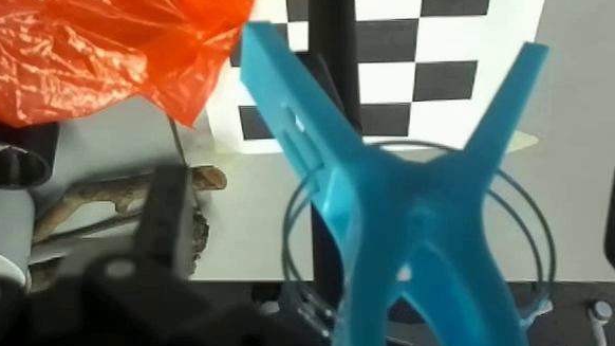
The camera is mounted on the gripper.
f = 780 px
Prompt: the depth at the crumpled orange-red bag at x=74, y=17, in centimeters? A rough figure will do.
Response: 44

Prompt: From the camera's viewpoint, is the teal-blue peg at x=411, y=218 closer in than the surface at x=242, y=226?
Response: yes

Prompt: For this image, is the camera closer to the surface at x=140, y=94 or not, when compared with the surface at x=212, y=216?
Response: yes

Prompt: is the surface at x=533, y=131 behind the surface at x=134, y=283 depth-wise
Response: yes

Prompt: Measure the teal-blue peg at x=411, y=218 to the crumpled orange-red bag at x=74, y=17, straight line. In centimeters, please. A rough figure will do.
Response: 31

Prompt: which is deeper the surface at x=131, y=134 or the surface at x=1, y=55
Response: surface at x=131, y=134

